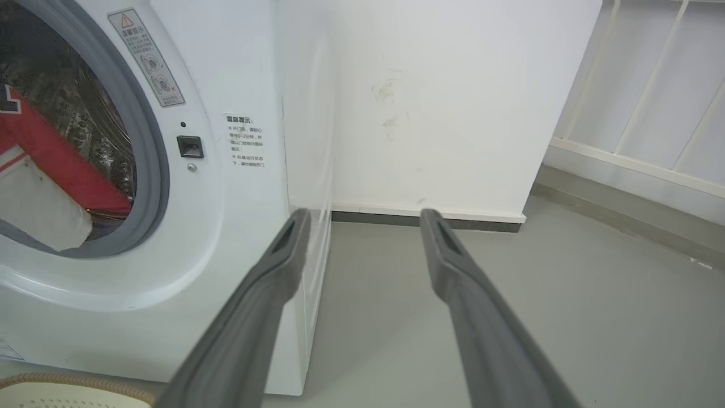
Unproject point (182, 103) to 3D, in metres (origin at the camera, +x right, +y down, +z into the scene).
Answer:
(-0.169, -0.092, 0.259)

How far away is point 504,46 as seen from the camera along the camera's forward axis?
0.746m

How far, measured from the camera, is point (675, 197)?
1.119 metres

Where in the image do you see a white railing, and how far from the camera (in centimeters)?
[639, 113], 111.1 centimeters

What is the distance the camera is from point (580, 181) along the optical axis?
1303mm

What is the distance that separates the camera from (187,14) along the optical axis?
0.207 m

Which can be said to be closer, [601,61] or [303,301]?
[303,301]

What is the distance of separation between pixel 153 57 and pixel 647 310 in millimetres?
1158

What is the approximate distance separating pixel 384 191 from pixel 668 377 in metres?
0.830

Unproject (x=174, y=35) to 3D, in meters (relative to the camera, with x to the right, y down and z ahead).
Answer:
(-0.147, -0.129, 0.214)

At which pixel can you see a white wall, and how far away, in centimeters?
[430,102], 82.2 centimeters

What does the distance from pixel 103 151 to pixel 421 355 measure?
0.673m

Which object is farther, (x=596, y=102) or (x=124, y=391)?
(x=596, y=102)

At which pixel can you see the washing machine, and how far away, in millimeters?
(226, 198), 286 millimeters

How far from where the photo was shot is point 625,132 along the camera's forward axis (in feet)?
3.817

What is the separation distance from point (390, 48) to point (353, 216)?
555 mm

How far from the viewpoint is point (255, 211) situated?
0.294 m

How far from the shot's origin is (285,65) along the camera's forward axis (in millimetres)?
243

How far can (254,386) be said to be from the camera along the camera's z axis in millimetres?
61

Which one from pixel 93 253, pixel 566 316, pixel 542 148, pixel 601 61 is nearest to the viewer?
pixel 93 253
